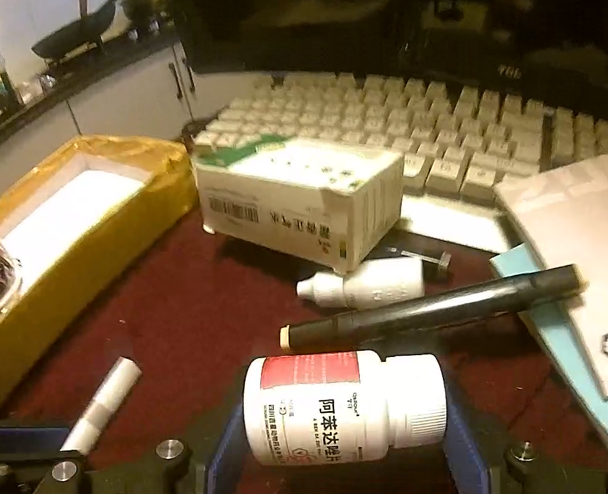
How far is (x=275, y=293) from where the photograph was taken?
0.677ft

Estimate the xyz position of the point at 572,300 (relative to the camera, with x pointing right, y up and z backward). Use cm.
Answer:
(12.2, -2.3, -14.0)

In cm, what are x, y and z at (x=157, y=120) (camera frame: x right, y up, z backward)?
(-46.1, 39.7, -106.8)

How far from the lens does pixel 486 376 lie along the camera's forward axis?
14.7 centimetres

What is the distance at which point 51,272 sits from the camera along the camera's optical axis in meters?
0.19

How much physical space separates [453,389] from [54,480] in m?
0.11

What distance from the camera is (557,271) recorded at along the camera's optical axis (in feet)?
0.46

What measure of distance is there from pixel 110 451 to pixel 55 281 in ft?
0.35

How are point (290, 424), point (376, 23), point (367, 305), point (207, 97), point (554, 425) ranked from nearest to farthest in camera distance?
1. point (290, 424)
2. point (554, 425)
3. point (367, 305)
4. point (376, 23)
5. point (207, 97)

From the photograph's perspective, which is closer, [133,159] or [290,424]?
[290,424]

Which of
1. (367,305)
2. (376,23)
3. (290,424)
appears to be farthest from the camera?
(376,23)

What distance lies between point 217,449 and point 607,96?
333mm

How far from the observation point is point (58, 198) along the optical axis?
350mm

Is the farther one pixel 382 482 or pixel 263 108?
pixel 263 108

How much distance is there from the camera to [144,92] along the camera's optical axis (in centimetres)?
99.9

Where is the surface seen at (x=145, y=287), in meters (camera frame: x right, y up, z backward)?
(-0.103, -0.024, -0.228)

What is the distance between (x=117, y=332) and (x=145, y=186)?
3.87 inches

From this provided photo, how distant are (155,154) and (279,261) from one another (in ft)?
0.55

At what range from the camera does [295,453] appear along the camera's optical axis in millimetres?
91

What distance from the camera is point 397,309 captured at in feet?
0.52

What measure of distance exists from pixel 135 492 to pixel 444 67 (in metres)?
0.33

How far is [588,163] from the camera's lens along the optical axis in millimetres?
184
